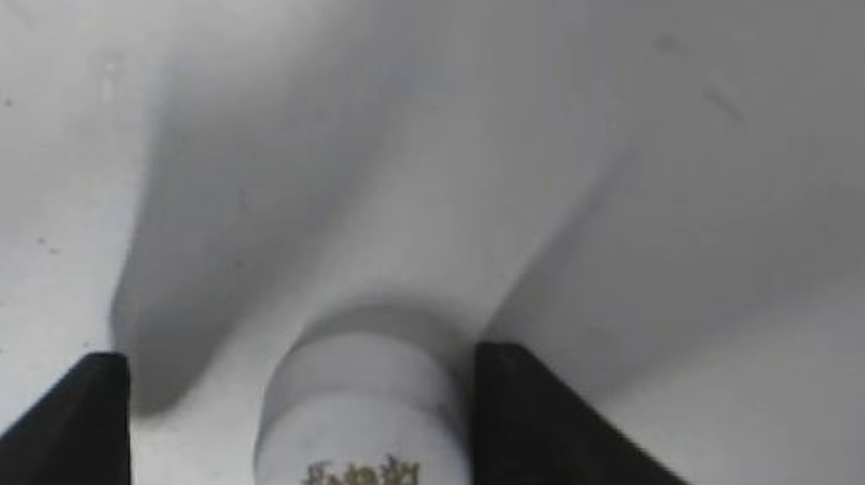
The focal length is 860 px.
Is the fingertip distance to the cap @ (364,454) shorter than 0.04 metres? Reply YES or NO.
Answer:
YES
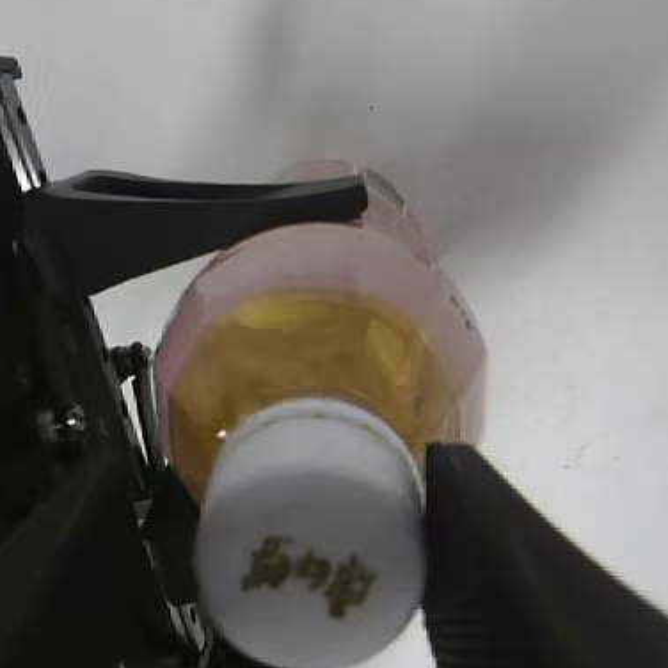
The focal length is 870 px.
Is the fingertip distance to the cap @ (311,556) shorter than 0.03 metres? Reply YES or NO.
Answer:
YES
